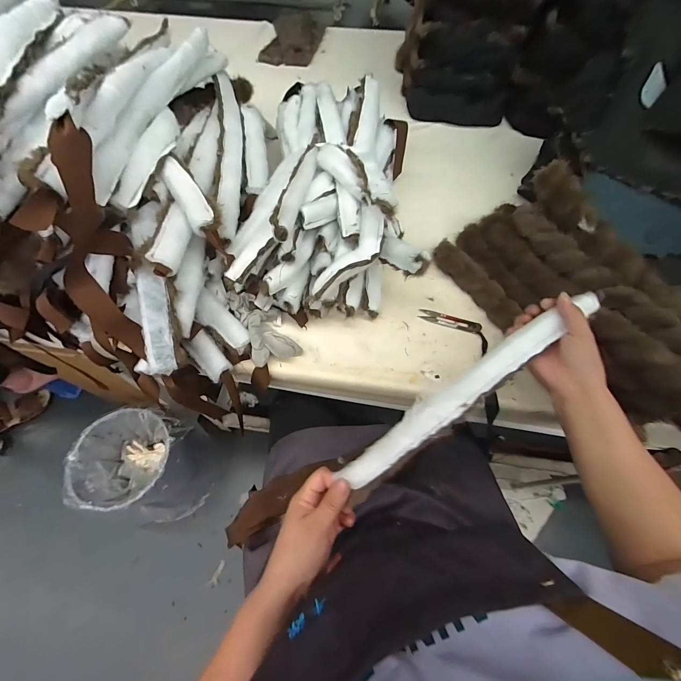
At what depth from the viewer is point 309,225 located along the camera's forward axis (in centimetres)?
45.6

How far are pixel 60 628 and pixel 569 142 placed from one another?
2.019m

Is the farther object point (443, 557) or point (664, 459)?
point (664, 459)

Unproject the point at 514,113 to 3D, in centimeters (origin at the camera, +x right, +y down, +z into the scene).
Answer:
(42.7, -55.6, 78.1)

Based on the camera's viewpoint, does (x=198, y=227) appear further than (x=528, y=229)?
No

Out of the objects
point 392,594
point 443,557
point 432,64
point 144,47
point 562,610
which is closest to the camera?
point 562,610

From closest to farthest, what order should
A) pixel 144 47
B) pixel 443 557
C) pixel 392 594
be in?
1. pixel 392 594
2. pixel 443 557
3. pixel 144 47

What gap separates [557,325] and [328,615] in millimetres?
396

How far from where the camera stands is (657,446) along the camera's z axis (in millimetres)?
527

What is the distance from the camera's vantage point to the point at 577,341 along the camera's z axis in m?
0.386

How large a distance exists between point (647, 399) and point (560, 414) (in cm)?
11.9

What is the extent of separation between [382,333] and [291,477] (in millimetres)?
270

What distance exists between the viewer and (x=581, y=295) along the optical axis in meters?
0.403

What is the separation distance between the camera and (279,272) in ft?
1.471

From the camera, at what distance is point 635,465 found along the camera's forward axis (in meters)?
0.344

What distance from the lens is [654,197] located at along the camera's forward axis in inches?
20.27

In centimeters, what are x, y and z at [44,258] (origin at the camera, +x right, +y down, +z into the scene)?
(-32.4, -9.0, 34.9)

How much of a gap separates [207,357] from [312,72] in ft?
3.357

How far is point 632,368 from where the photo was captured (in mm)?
402

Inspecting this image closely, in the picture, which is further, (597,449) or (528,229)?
(528,229)

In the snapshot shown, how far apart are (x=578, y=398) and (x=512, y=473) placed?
843 mm

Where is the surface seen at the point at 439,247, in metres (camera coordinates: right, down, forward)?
(0.177, -0.165, 0.569)

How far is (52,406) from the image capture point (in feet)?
4.246
